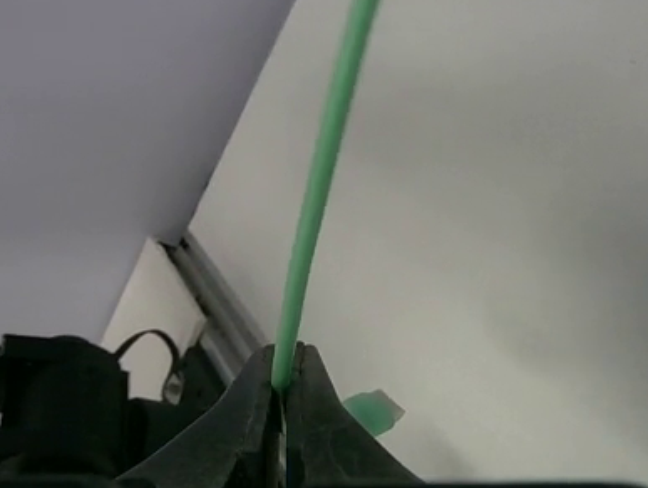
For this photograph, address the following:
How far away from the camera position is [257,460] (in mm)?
83

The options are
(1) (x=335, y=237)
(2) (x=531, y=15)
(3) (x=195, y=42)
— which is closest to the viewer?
(2) (x=531, y=15)

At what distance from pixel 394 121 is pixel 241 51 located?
0.907 feet

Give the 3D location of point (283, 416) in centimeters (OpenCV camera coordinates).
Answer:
(-0.6, 2.7, 10.3)

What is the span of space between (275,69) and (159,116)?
129 millimetres

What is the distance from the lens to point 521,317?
0.268m

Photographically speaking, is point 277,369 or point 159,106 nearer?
point 277,369

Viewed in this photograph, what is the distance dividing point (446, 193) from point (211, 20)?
35.1 cm

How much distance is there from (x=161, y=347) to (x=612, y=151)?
0.391 m

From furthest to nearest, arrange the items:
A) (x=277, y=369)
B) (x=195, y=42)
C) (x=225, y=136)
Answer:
(x=225, y=136)
(x=195, y=42)
(x=277, y=369)

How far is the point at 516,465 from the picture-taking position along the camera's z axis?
247 mm

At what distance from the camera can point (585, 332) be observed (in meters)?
0.243

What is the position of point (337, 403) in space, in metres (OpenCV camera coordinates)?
(0.002, 0.026, 0.106)

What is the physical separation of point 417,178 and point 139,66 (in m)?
0.332

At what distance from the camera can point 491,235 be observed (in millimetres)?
295

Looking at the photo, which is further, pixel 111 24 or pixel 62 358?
pixel 111 24

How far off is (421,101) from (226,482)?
1.051ft

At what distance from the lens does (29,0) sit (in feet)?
1.725

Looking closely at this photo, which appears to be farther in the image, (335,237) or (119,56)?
(119,56)

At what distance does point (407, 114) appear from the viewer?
1.228 ft

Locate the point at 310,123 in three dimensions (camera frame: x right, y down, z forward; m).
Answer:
(-0.009, -0.083, 0.463)

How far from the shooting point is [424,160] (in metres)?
0.350

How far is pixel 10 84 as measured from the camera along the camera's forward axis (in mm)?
541
